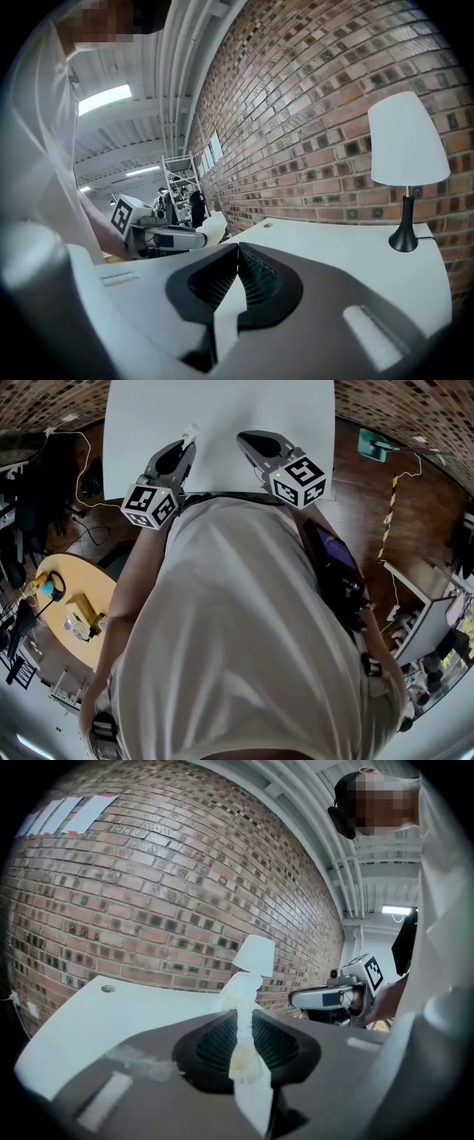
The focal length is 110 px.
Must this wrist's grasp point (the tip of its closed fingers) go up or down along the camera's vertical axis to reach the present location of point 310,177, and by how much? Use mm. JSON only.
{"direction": "up", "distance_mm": 104}

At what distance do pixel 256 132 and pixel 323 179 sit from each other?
472 millimetres

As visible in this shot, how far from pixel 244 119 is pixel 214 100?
58.4 centimetres

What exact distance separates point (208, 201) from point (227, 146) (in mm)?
1368

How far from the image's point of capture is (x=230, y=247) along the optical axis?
0.094 m

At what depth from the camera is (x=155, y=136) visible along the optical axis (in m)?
2.709

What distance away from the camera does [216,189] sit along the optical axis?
1523 mm

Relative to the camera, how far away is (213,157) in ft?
4.383

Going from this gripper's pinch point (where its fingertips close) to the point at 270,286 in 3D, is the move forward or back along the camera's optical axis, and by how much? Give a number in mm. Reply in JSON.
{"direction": "back", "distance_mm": 47}

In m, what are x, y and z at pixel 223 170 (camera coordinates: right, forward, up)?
(-0.155, 1.188, 0.195)

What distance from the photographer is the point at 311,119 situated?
36.5 centimetres

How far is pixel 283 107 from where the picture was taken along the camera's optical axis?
45.1 centimetres

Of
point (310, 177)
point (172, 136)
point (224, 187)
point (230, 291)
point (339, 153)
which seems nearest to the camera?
point (230, 291)

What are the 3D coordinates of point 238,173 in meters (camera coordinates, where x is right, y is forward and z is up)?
(0.004, 0.950, 0.130)

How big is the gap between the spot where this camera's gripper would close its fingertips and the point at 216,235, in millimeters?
89

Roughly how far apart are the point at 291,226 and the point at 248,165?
0.498 m

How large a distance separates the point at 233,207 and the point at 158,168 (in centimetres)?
392.1

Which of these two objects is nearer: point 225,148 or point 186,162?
point 225,148

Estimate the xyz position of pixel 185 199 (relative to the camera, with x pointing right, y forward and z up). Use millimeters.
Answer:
(-1108, 2244, -230)

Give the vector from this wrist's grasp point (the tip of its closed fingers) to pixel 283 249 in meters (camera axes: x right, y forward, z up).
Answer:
(0.178, 0.264, -0.176)

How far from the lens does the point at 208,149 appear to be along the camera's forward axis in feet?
4.653

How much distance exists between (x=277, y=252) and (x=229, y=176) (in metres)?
1.045

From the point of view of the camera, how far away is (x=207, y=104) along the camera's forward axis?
1.143 metres

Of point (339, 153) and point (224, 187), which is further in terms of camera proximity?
point (224, 187)

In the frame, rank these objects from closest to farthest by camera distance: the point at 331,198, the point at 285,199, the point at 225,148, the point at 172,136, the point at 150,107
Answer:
1. the point at 331,198
2. the point at 285,199
3. the point at 225,148
4. the point at 150,107
5. the point at 172,136

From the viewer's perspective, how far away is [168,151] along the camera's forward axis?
3.117 meters

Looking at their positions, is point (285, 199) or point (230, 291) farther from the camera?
point (285, 199)
